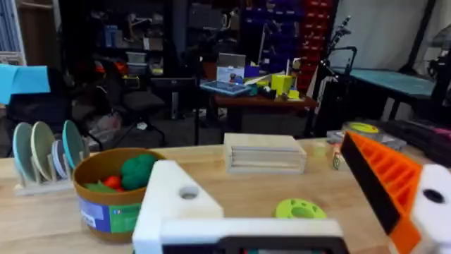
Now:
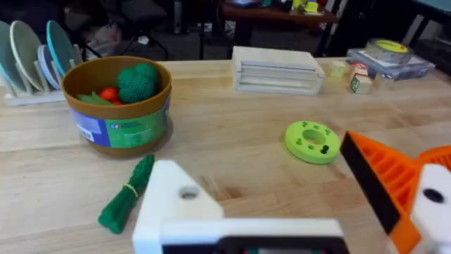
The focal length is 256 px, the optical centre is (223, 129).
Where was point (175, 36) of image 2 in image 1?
[172, 121]
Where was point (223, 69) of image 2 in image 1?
[216, 153]
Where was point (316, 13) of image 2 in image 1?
[297, 99]
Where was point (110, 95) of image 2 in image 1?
[114, 183]
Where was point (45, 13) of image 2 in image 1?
[55, 107]
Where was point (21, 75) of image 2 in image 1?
[34, 167]
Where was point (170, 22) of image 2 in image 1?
[168, 109]
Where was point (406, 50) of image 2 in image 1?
[377, 130]
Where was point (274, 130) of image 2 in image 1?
[265, 210]
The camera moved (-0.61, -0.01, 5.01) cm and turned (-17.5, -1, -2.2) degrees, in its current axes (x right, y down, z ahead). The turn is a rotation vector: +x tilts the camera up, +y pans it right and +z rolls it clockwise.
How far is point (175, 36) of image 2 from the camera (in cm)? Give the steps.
Match in image 1: (172, 121)
Lens distortion: small
With the camera's turn undone = (172, 121) rotated by (17.5, 1, 2.2) degrees = (176, 38)
Shift in y = 38 - 36 = 2 px, too small to triangulate
Depth ~ 309.7 cm
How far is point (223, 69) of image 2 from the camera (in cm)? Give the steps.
Match in image 1: (216, 153)
Lens distortion: small
With the camera's turn undone = (216, 153) rotated by (17.5, 1, 2.2) degrees = (221, 74)
Shift in y = 74 - 69 = 5 px, too small to triangulate
Depth ~ 61.3 cm
